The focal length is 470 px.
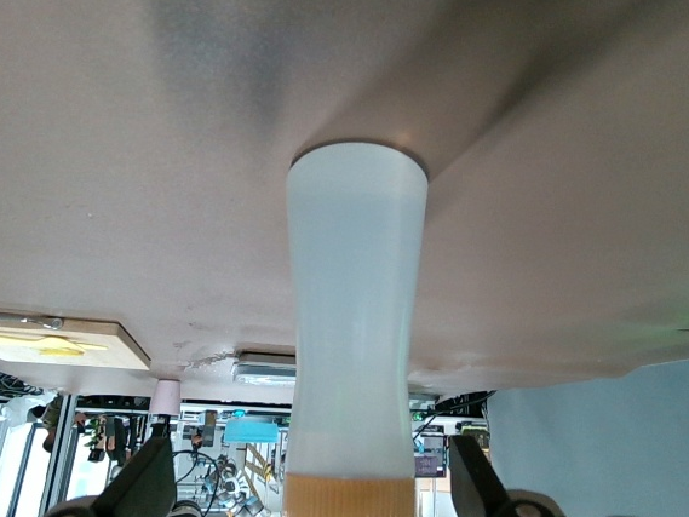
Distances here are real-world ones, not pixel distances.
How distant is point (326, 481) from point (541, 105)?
6.48 inches

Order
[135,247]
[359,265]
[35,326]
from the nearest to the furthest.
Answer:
[359,265] → [135,247] → [35,326]

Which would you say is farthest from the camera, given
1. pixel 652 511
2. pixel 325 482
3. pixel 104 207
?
pixel 652 511

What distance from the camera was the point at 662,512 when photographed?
51.70 inches

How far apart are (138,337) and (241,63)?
596mm

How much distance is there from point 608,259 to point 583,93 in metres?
0.196

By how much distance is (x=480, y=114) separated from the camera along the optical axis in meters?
0.190

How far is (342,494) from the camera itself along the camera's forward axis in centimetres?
16.5

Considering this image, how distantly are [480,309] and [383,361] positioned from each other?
0.307 meters

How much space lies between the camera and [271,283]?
0.411 meters

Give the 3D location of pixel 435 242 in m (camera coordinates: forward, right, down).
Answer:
(0.314, 0.061, -0.010)

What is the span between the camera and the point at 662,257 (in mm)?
325

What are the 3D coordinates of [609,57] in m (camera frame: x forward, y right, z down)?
(0.159, 0.090, -0.068)

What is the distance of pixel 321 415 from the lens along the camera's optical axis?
0.179m

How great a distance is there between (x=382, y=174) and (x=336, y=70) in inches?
2.06

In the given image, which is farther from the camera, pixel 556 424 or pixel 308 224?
pixel 556 424

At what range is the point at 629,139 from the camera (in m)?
0.202

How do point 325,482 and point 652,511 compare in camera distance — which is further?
point 652,511

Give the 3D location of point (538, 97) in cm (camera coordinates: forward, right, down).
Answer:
(17.9, 7.4, -6.1)

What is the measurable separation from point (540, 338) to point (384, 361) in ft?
1.541

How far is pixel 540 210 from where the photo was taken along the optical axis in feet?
0.868

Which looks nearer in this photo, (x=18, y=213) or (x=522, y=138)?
(x=522, y=138)

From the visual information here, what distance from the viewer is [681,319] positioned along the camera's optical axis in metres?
0.481
